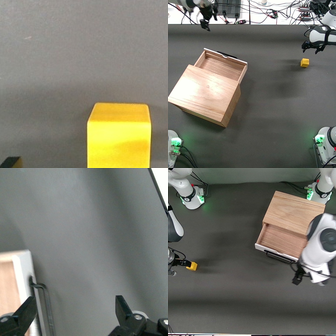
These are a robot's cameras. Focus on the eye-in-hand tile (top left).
Straight-line distance, point x=65, y=53 to the block located at x=118, y=140? (Unit: cm)
9.5
Straight-line distance, point x=81, y=117 to point x=118, y=38? (Unit: cm)
8.3
Straight-line distance, point x=166, y=64 to point x=123, y=1? (Unit: cm)
6.9
Straight-line distance, point x=63, y=131 to point x=165, y=70? (Unit: cm)
11.4
What's nearer the camera in this picture, point x=65, y=53 or the block located at x=118, y=140?
block located at x=118, y=140
How far is point x=81, y=117 from me, looking through this camera? (Unit: cm)
28.0
